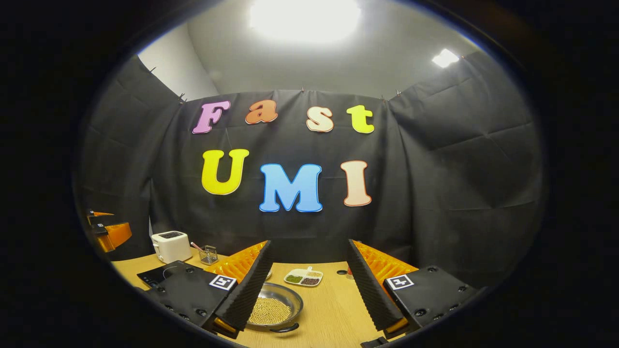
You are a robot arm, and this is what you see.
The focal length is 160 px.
**Question:** the depth at pixel <206, 238>?
**Answer:** 77.3 cm

**Question:** Calculate the distance from pixel <332, 85> to pixel <401, 201>.
**Answer:** 224.2 cm

**Question:** Depth reading at pixel <400, 249>?
**Answer:** 74.7 cm

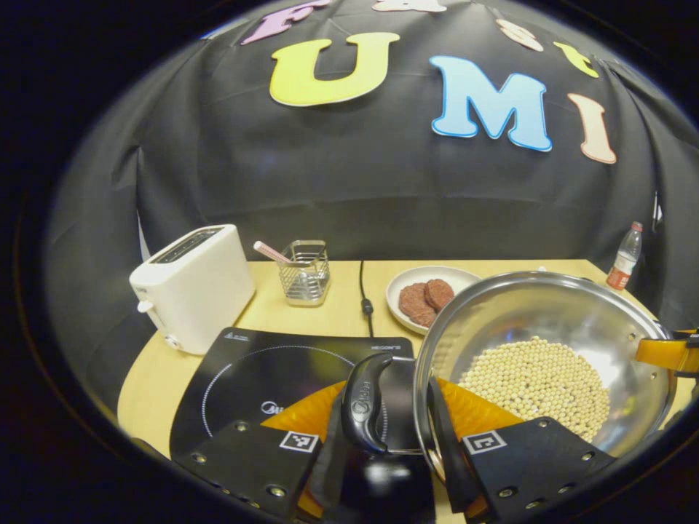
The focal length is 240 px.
**Question:** the depth at pixel <435, 392>?
**Answer:** 10.4 cm

**Question:** Calculate the distance from pixel <229, 363> to pixel <435, 392>.
**Answer:** 26.5 cm

**Question:** Depth reading at pixel <199, 288>?
**Answer:** 31.7 cm

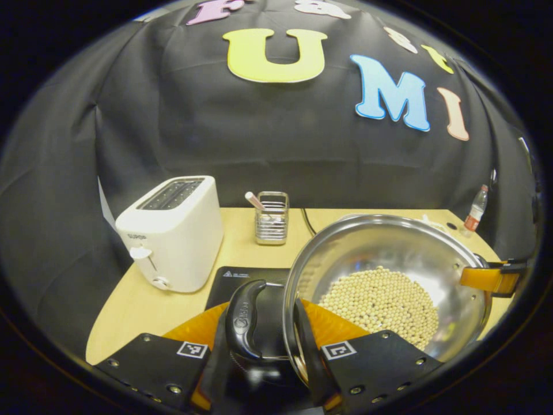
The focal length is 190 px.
**Question:** the depth at pixel <421, 238>?
**Answer:** 22.8 cm

**Question:** Calculate the distance from pixel <269, 203> to pixel <261, 252>.
**Answer:** 14.5 cm

**Question:** Depth reading at pixel <404, 309>?
**Answer:** 17.1 cm

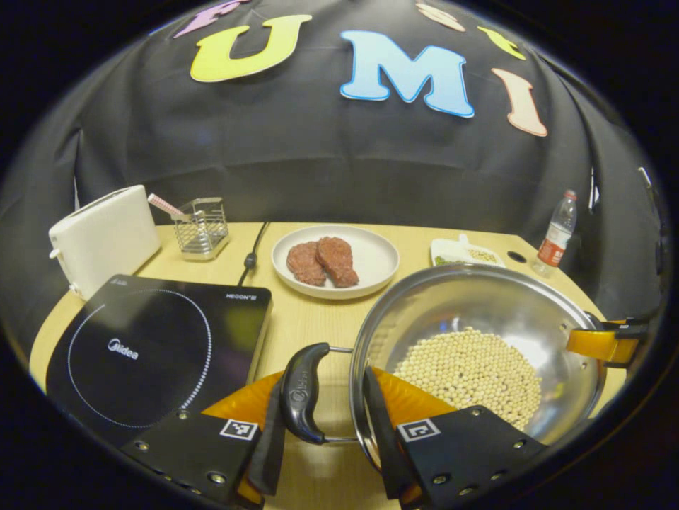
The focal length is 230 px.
**Question:** the depth at pixel <290, 113>?
**Answer:** 42.9 cm

**Question:** Calculate the distance from pixel <196, 273> to pixel <436, 249>.
**Answer:** 46.4 cm

**Question:** Depth reading at pixel <436, 249>?
**Answer:** 42.2 cm

